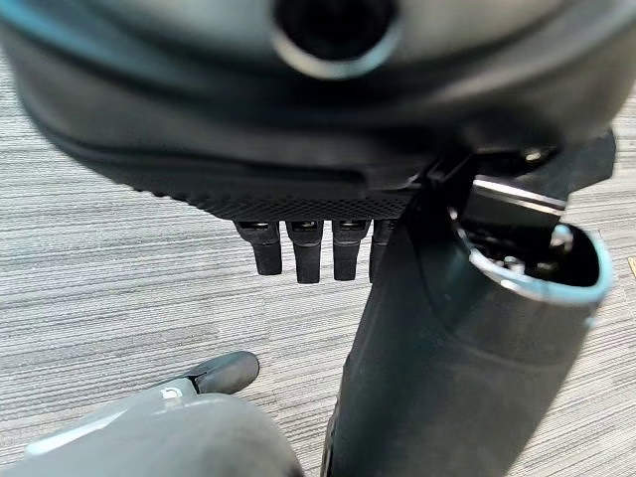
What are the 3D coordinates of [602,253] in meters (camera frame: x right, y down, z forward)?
(0.058, 0.001, 0.065)

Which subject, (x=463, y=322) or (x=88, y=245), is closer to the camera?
(x=463, y=322)

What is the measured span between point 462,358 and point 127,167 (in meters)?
0.07

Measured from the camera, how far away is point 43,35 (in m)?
0.04

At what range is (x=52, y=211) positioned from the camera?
53.2 centimetres

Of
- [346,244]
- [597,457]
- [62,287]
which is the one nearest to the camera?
[346,244]

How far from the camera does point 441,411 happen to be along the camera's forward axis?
0.220 feet

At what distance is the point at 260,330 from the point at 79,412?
12.53 inches

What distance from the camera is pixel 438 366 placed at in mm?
63

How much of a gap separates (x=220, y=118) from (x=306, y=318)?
568 mm

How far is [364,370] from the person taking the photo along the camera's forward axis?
0.08 metres

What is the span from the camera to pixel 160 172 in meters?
0.06

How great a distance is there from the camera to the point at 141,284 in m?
0.55

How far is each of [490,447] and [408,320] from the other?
38 mm

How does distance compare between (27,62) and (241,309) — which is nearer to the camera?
(27,62)

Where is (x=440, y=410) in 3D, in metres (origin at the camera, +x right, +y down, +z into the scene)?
(0.024, 0.036, 0.067)

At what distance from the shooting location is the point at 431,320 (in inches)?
2.43

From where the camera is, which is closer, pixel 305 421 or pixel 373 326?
pixel 373 326

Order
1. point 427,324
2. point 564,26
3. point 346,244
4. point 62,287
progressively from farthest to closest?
point 62,287
point 346,244
point 427,324
point 564,26

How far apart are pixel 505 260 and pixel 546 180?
1.8 cm

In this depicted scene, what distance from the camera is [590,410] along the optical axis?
28.13 inches

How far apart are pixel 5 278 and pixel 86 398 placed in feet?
0.81

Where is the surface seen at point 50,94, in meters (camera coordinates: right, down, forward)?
(-0.044, -0.024, 0.046)
